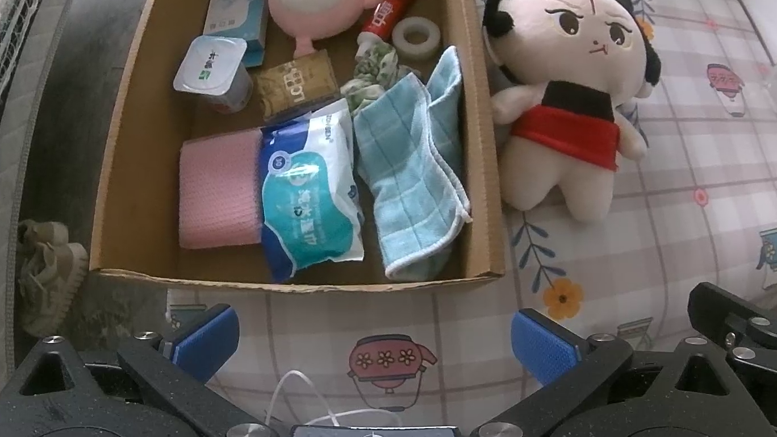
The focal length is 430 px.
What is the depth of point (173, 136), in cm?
35.7
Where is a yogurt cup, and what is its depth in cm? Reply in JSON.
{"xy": [212, 70], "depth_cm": 34.2}
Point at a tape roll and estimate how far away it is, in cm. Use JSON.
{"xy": [418, 36], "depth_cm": 39.3}
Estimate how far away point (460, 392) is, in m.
0.322
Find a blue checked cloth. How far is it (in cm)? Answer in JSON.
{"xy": [414, 166], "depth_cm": 33.2}
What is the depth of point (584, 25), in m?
0.273
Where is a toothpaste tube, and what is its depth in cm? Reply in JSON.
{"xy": [394, 4], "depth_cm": 38.9}
